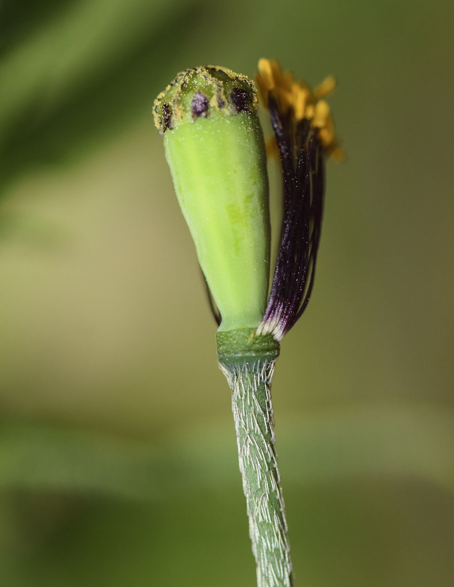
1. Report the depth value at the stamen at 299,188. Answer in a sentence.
Measured from the camera, the stamen at 299,188 is 1.9 inches away.
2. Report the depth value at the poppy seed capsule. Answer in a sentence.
Measured from the camera, the poppy seed capsule is 1.7 inches away.
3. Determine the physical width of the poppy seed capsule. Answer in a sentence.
The physical width of the poppy seed capsule comes out to 0.2 inches.
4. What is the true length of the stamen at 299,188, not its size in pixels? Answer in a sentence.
The physical length of the stamen at 299,188 comes to roughly 0.6 inches.
